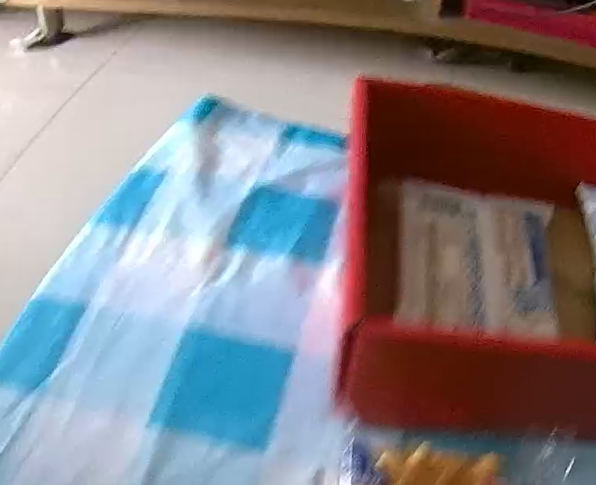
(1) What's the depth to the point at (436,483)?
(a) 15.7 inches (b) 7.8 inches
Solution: b
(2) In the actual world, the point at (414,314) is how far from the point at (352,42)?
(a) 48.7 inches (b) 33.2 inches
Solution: b
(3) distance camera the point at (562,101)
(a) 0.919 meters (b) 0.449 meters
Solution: a
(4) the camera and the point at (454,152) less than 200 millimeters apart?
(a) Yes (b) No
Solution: b
